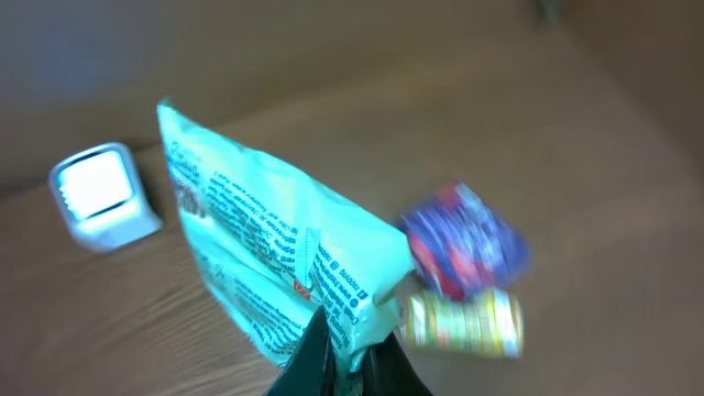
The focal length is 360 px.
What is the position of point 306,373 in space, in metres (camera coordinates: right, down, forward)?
(-0.007, 0.030, 0.061)

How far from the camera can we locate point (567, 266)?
47.8cm

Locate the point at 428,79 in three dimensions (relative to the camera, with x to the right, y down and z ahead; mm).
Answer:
(142, -208, 635)

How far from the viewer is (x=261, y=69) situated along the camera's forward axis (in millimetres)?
558

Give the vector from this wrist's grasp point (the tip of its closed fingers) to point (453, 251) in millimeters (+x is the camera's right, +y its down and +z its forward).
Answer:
(124, 30, 327)

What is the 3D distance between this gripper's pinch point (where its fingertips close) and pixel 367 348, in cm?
2.2

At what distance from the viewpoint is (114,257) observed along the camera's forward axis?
523mm

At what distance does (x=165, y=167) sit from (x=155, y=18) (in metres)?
0.237

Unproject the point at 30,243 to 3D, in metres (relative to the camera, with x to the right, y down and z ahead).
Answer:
(-0.487, 0.072, 0.541)

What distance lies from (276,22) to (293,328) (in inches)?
19.19

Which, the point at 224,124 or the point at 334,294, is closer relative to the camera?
the point at 334,294

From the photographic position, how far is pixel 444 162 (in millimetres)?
560

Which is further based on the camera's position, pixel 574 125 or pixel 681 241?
pixel 574 125

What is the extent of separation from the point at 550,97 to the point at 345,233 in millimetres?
646

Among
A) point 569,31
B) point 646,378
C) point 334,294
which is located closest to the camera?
point 334,294

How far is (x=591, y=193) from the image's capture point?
1.715ft

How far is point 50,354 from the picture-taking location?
468 mm

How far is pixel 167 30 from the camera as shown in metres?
0.454

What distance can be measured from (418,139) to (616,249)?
318 millimetres

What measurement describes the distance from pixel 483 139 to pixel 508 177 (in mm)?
77

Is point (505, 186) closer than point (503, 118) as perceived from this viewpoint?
Yes

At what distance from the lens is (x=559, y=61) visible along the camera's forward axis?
2.093 ft

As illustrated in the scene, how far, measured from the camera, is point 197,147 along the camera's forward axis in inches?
4.72

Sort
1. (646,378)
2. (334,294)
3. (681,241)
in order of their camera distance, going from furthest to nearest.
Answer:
(681,241)
(646,378)
(334,294)

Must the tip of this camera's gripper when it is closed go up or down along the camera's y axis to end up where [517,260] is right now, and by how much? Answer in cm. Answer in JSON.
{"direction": "down", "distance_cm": 4.2}

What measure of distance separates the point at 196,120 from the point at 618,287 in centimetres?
67.4

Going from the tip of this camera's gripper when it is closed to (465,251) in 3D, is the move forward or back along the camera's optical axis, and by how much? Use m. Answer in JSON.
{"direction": "forward", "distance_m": 0.326}
